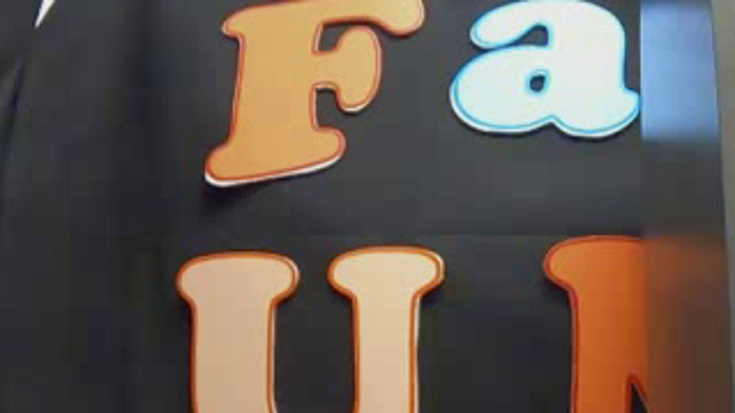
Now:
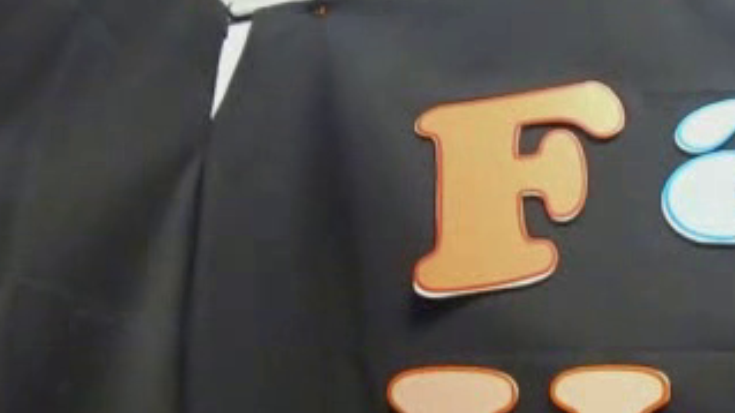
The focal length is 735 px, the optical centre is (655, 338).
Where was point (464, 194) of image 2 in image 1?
[261, 88]
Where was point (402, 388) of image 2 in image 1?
[190, 276]
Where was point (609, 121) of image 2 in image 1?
[409, 18]
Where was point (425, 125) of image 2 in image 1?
[232, 25]
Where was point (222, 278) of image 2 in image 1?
[34, 177]
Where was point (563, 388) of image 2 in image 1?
[341, 271]
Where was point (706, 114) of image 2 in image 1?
[504, 13]
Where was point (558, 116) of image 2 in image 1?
[360, 15]
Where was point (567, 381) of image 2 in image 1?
[345, 264]
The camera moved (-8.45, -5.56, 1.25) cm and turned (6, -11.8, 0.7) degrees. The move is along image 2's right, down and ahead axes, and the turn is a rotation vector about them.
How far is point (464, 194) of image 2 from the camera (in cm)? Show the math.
Same point in image 1: (261, 88)
Lens distortion: too large to triangulate
Depth by eye ≈ 87.5 cm
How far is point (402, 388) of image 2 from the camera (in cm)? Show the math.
Same point in image 1: (190, 276)
Lens distortion: too large to triangulate
Depth by eye ≈ 80.5 cm
